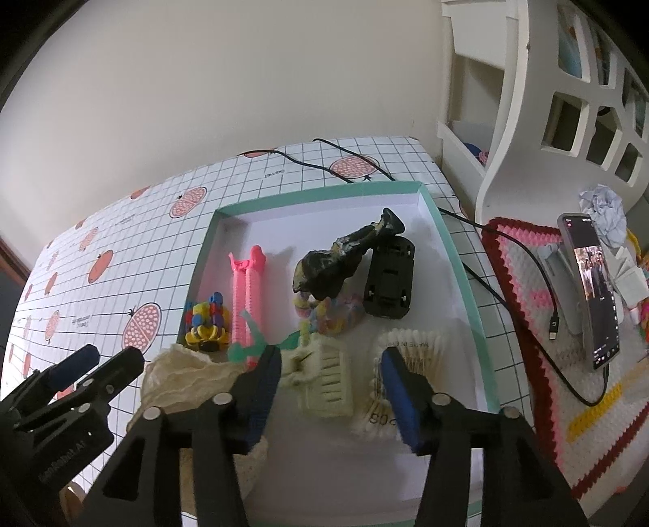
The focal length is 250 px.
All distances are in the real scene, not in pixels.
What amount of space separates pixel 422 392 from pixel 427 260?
0.163m

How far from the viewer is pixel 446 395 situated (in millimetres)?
76

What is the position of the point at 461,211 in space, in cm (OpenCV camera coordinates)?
(15.6, -8.8, 25.6)

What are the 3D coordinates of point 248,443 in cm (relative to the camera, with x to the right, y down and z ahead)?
(-2.5, 4.9, 6.3)

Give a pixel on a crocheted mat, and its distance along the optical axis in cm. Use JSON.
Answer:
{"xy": [527, 284], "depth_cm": 20.6}

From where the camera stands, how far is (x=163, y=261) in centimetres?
27.0

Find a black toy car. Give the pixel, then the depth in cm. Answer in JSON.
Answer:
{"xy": [389, 280], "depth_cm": 18.3}

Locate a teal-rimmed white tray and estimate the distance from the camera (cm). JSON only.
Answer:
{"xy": [466, 276], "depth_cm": 17.4}

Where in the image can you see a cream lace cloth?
[183,377]

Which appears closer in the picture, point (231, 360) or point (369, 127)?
point (231, 360)

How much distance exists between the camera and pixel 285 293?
21.8 cm

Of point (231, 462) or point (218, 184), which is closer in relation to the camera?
point (231, 462)

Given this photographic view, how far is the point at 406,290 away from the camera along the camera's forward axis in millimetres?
178

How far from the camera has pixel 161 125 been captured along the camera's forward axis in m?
0.352

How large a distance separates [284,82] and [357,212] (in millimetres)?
318

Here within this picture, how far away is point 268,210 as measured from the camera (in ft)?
0.867

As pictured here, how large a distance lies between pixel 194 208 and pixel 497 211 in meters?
0.405

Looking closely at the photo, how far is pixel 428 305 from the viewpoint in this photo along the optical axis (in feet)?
0.643

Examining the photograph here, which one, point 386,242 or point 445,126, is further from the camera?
point 445,126

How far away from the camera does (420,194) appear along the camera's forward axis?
24.6 centimetres

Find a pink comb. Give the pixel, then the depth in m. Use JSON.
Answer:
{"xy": [246, 292], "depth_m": 0.199}

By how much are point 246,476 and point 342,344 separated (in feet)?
0.345

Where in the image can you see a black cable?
(353, 155)
